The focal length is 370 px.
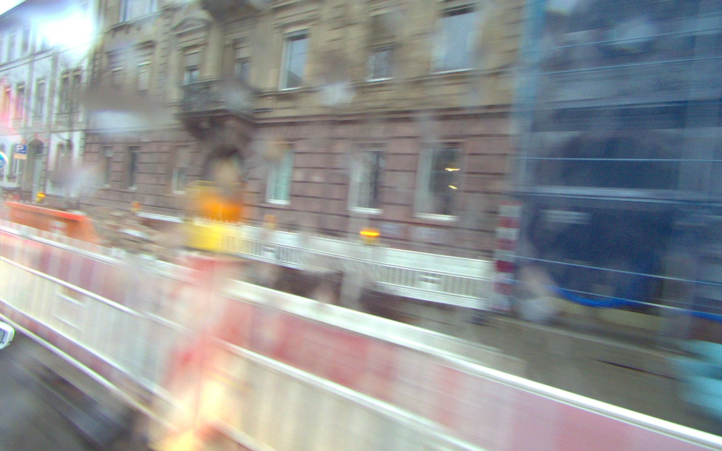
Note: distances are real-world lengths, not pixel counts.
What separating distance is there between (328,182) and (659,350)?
8.36 metres

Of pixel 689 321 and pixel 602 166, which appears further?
pixel 602 166

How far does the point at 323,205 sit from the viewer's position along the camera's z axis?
36.1 feet

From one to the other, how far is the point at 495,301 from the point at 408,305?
5.57 feet

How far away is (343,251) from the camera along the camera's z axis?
817 centimetres

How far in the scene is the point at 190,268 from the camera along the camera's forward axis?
211 inches

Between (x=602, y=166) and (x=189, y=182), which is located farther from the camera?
(x=189, y=182)

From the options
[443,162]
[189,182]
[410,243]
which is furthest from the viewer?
[189,182]

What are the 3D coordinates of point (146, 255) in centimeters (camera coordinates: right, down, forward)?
(-299, 27, 512)

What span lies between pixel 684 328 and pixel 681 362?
169 cm

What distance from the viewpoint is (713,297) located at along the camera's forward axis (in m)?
6.69

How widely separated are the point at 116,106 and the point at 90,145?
2297 millimetres

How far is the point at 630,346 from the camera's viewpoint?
6082mm

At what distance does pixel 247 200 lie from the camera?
12601mm

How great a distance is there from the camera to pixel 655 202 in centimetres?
594

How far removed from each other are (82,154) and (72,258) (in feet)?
66.7

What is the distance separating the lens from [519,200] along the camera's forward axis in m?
7.30

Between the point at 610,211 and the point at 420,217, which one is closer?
the point at 610,211

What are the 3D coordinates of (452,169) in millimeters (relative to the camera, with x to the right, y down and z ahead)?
(3192, -2277, 13210)

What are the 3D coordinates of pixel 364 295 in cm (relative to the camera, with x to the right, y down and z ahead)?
(3, 96, 619)

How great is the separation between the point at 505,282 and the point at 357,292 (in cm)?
278

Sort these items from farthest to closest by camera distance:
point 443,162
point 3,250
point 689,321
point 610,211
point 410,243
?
point 443,162
point 410,243
point 610,211
point 689,321
point 3,250

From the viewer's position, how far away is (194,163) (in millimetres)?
14141
